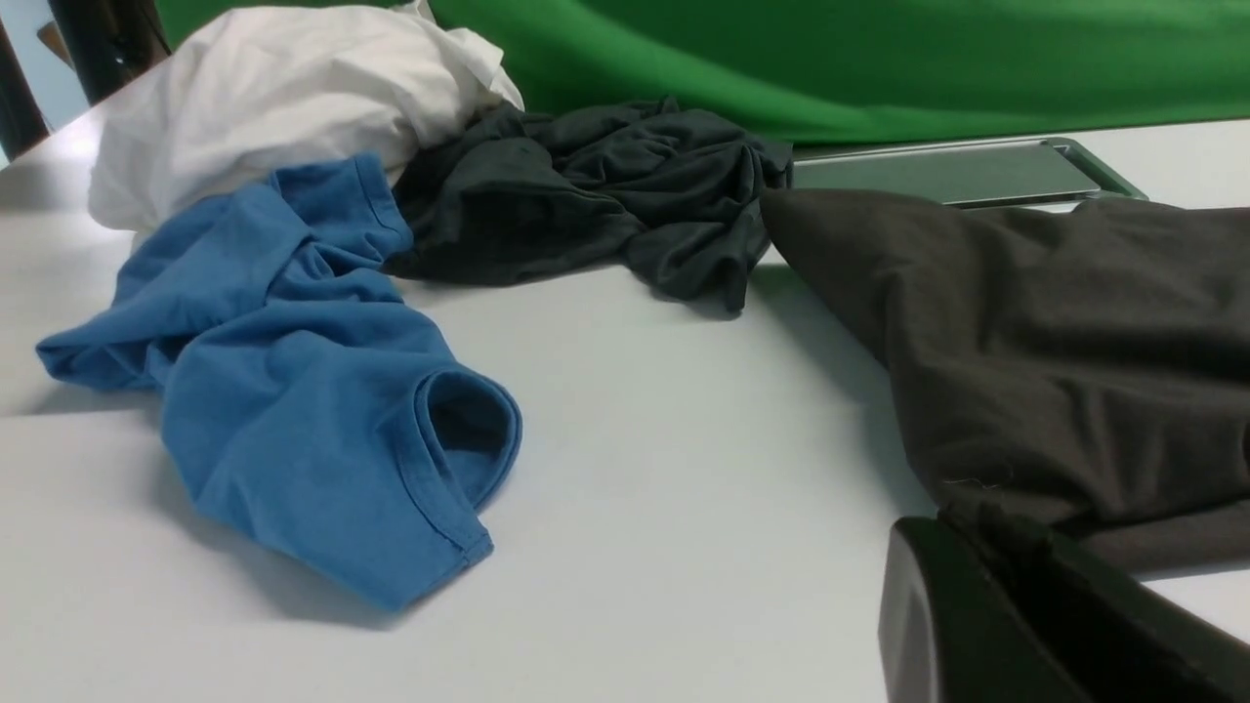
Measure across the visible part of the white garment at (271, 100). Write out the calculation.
True size ≈ 23.6 cm
Edge pixels: (99, 145), (492, 44)
Size in the image = √((492 − 99)² + (145 − 44)²) = 406 px
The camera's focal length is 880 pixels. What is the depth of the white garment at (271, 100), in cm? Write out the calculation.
Depth = focal length × true size / size in the image = 880 × 23.6 / 406 = 51.2 cm
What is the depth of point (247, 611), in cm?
32.3
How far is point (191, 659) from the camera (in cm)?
30.6
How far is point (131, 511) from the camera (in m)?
0.373
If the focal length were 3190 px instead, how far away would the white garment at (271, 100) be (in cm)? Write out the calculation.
Depth = focal length × true size / size in the image = 3190 × 23.6 / 406 = 185.4 cm
